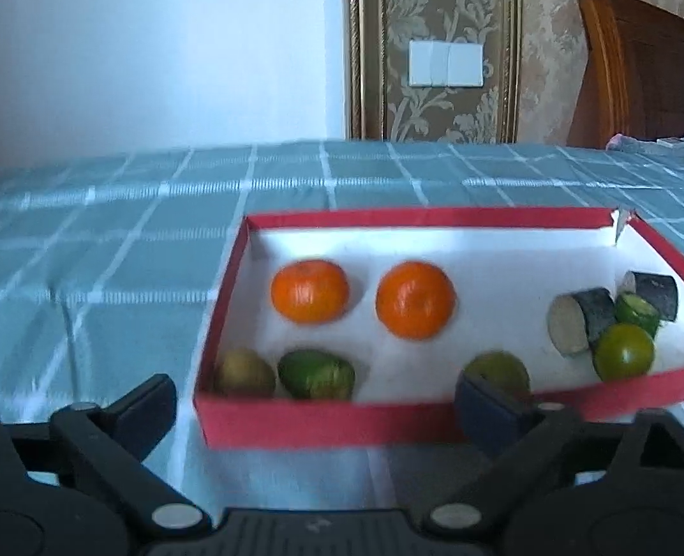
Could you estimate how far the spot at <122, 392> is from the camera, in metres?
0.225 metres
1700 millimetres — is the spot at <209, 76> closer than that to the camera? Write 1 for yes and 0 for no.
1
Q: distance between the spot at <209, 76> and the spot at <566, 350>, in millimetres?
775 millimetres
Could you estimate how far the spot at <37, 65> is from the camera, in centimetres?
66.6 centimetres
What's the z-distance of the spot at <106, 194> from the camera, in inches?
18.7 inches
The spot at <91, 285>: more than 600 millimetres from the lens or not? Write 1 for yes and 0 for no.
0
